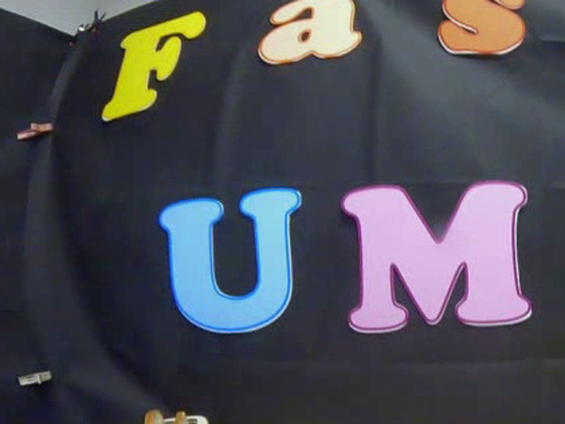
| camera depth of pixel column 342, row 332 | 80 centimetres |
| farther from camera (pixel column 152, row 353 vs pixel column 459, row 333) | pixel column 152, row 353 |
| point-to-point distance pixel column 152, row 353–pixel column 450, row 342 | 67 centimetres |
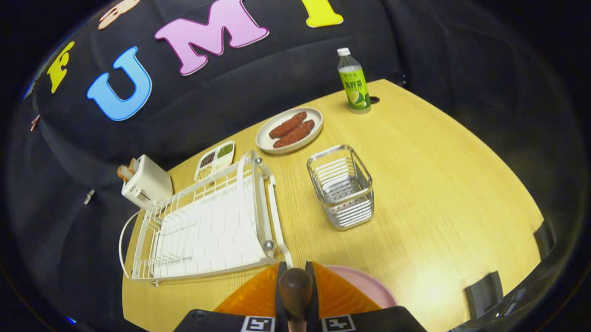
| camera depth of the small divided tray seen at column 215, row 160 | 60 centimetres |
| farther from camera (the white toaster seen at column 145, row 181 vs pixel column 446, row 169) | the white toaster seen at column 145, row 181 |
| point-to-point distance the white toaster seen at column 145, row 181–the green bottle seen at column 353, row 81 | 66 centimetres |
